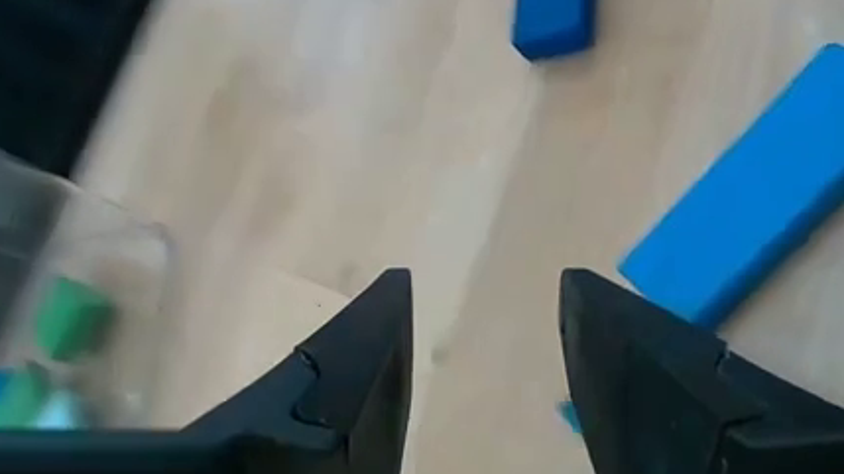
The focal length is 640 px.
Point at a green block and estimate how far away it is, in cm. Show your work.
Location: (75, 309)
Opposite edges: (40, 307), (100, 336)
Apparent span = sqrt((100 - 40)^2 + (336 - 307)^2) = 67 px
Actual span: about 3.4 cm
Depth = focal length * actual span / apparent span = 640 * 3.4 / 67 = 32.5 cm
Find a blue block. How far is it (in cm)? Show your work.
Location: (841, 118)
Opposite edges: (734, 143), (819, 223)
Apparent span = sqrt((819 - 734)^2 + (223 - 143)^2) = 117 px
Actual span: about 2.7 cm
Depth = focal length * actual span / apparent span = 640 * 2.7 / 117 = 14.8 cm
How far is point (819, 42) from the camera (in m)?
0.170
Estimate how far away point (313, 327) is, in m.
0.240
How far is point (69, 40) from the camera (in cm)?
134.0
